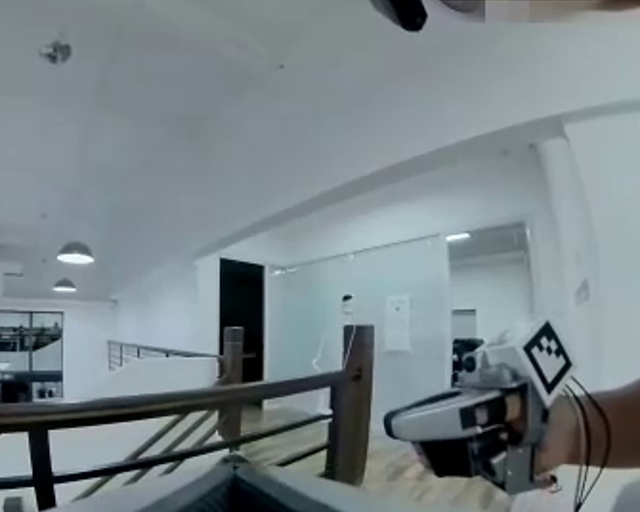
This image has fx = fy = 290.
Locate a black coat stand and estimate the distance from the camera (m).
There isn't a black coat stand in this view.
